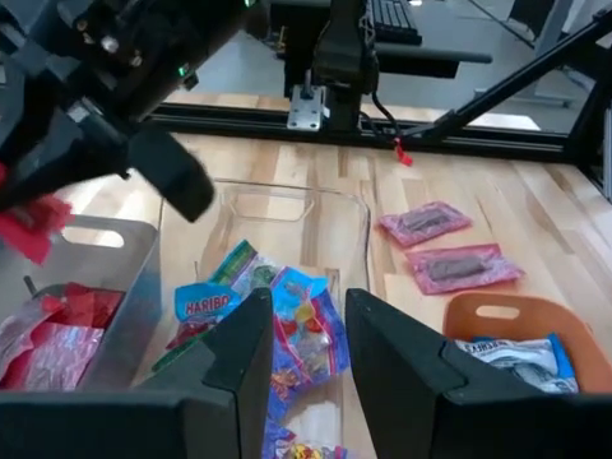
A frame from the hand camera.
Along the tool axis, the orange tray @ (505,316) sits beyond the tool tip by 19.3 centimetres.
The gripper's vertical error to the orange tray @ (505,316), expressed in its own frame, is 12.1 centimetres down.
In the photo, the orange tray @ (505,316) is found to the right of the gripper.
